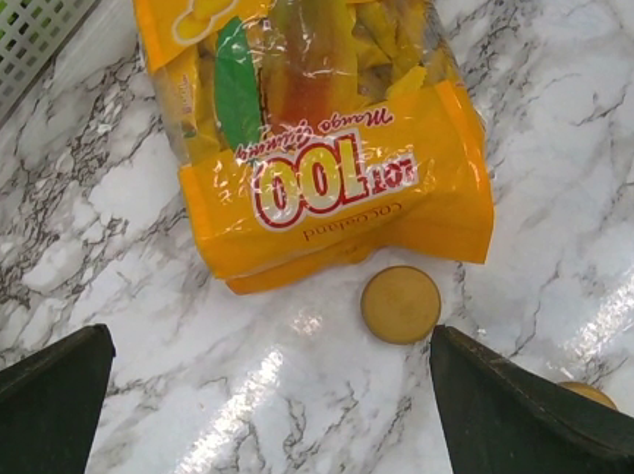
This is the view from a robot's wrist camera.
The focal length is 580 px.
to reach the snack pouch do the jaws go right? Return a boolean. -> True
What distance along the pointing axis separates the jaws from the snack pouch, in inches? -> The snack pouch is 4.4 in ahead.
